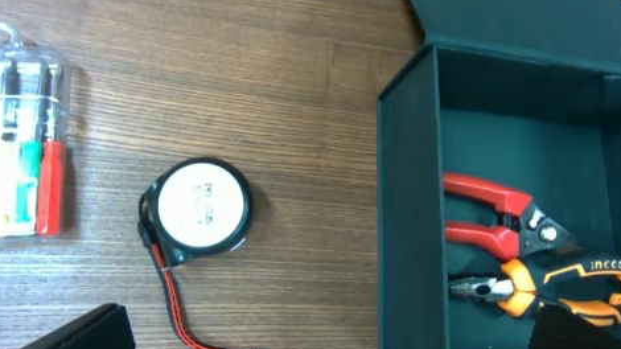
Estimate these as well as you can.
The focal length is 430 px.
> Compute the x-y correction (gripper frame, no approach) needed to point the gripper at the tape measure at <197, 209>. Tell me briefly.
Move 7.2 cm to the left and 4.5 cm down.
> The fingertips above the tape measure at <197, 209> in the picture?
No.
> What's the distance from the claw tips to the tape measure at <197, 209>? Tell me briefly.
approx 15.1 cm
